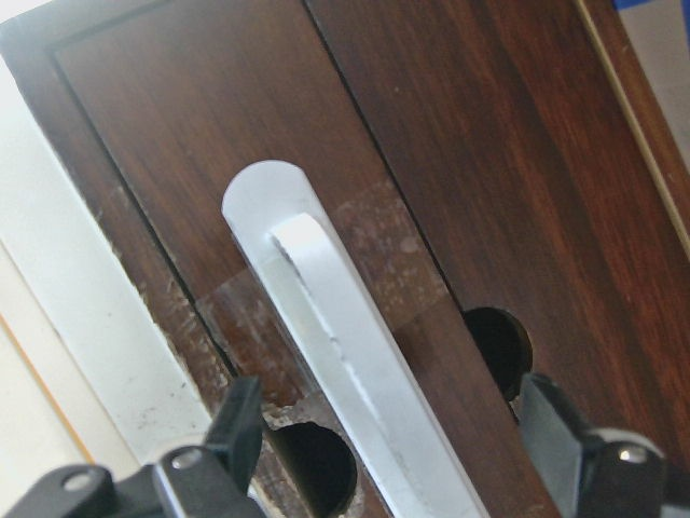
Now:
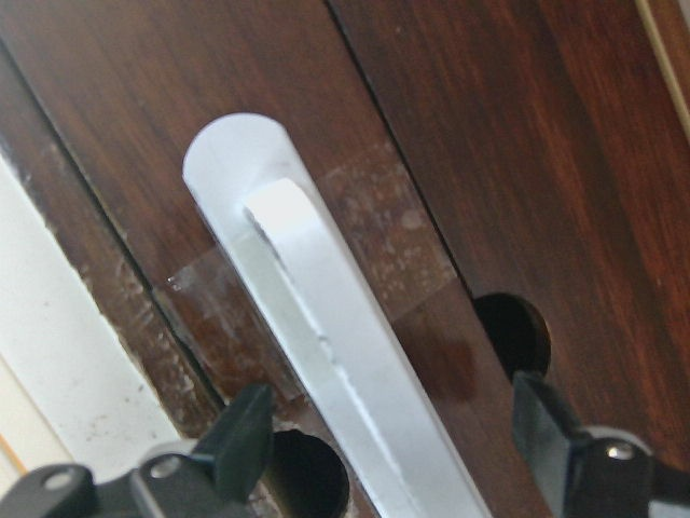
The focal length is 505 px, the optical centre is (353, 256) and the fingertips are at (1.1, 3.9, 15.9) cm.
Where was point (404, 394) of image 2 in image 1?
[400, 386]
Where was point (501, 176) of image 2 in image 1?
[486, 207]
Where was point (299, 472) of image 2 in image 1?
[314, 459]
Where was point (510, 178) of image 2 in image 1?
[493, 209]
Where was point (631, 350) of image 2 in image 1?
[605, 357]
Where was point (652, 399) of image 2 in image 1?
[626, 402]
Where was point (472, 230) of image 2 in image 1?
[461, 253]
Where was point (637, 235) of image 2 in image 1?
[608, 258]
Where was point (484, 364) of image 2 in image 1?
[473, 368]
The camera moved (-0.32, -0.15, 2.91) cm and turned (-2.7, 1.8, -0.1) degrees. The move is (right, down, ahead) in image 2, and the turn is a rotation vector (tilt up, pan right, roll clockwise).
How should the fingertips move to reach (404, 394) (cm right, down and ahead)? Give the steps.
Same point in image 1: (400, 386)
Lens distortion: small
Without the rotation = (400, 386) rotated by (2.7, -1.8, 0.1) degrees = (383, 361)
Parallax in y = 361 - 394 = -33 px
Pixels from centre = 361 - 256 = 105 px
Depth = (focal length * move down - pixels from centre * move ahead) / parallax = (505 * (-0.15) - 105 * 2.91) / (-33) = (-75.75 - 305.55) / (-33) = -381.3 / (-33) = 11.6 cm
Right of the camera = (x - centre x) * depth / focal length = (404 - 353) * 11.6 / 505 = 1.2 cm
Down from the camera = (y - centre y) * depth / focal length = (394 - 256) * 11.6 / 505 = 3.2 cm
Offset = (right, down, depth) - fingertips = (1.2, 3.2, 11.6) - (1.1, 3.9, 15.9) = (0.1, -0.7, -4.3) cm
Between the fingers? maybe
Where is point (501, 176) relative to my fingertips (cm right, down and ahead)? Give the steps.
Same point in image 1: (486, 207)
Lens distortion: small
Without the rotation = (486, 207) rotated by (2.7, -1.8, 0.1) degrees = (470, 184)
Parallax in x = 470 - 501 = -31 px
Pixels from centre = 470 - 353 = 117 px
Depth = (focal length * move right - pixels from centre * move ahead) / parallax = (505 * (-0.32) - 117 * 2.91) / (-31) = (-161.6 - 340.47) / (-31) = -502.07 / (-31) = 16.2 cm
Right of the camera = (x - centre x) * depth / focal length = (501 - 353) * 16.2 / 505 = 4.7 cm
Down from the camera = (y - centre y) * depth / focal length = (176 - 256) * 16.2 / 505 = -2.6 cm
Offset = (right, down, depth) - fingertips = (4.7, -2.6, 16.2) - (1.1, 3.9, 15.9) = (3.6, -6.5, 0.3) cm
Between the fingers? no
